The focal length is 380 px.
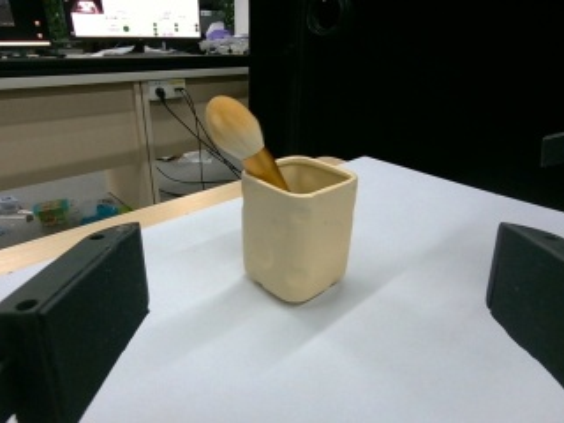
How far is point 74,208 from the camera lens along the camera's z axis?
1.95 m

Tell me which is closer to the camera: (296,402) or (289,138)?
(296,402)

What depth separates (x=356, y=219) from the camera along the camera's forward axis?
19.94 inches

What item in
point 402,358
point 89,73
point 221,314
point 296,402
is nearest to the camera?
point 296,402

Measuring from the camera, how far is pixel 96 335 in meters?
0.07

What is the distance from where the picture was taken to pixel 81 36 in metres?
1.71

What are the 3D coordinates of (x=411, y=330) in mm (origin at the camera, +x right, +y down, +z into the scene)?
(108, 99, 315)

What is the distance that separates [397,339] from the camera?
0.30 metres

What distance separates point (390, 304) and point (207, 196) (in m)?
0.36

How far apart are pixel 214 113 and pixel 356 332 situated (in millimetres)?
209

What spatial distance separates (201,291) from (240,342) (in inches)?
2.98

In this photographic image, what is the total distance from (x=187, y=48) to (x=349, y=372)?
204.9cm

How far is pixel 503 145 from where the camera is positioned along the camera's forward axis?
0.94 metres

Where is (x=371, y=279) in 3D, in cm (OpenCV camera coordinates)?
(8.9, 6.8, 38.0)

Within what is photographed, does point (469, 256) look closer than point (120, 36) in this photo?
Yes

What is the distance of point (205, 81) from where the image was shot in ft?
5.87

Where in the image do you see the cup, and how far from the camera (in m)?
(298, 228), 0.300 m

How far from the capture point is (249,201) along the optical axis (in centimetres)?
33.0
